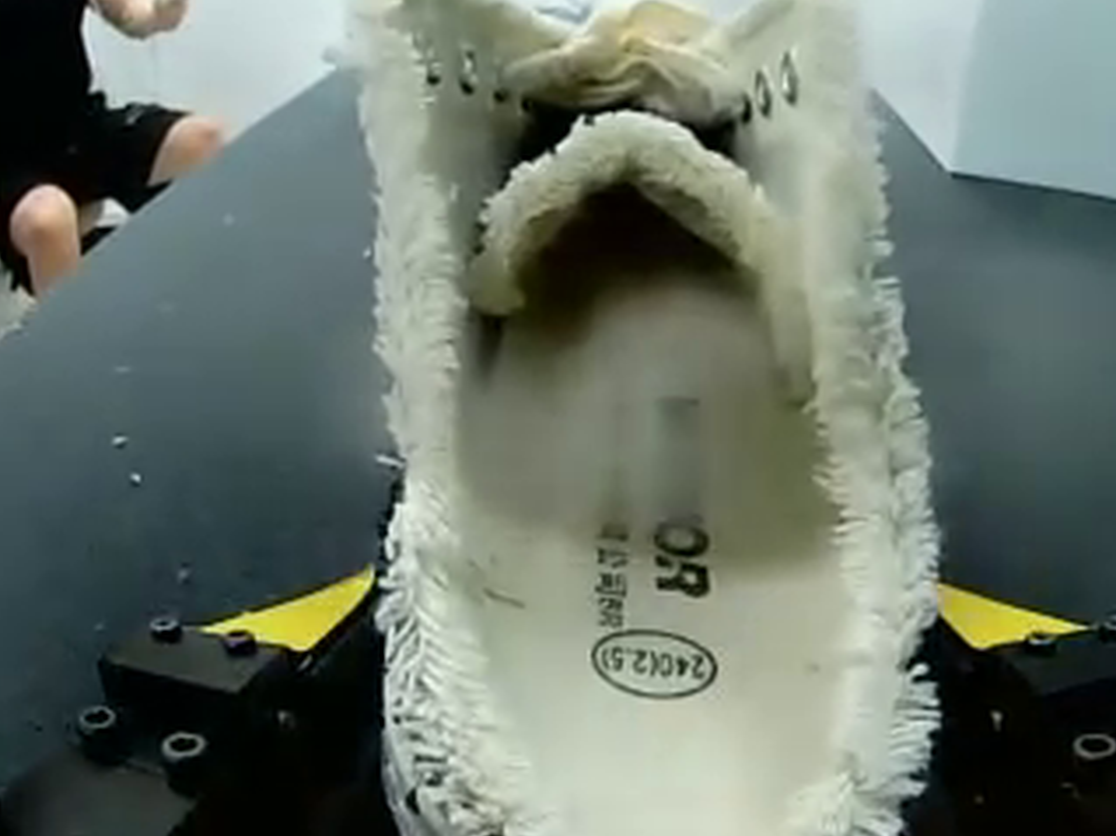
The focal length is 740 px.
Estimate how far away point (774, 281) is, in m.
0.12
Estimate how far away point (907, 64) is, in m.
0.41
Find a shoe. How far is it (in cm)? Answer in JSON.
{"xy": [662, 599], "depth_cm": 10.5}
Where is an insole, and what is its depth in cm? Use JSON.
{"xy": [648, 512], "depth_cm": 12.1}
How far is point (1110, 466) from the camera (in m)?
0.17
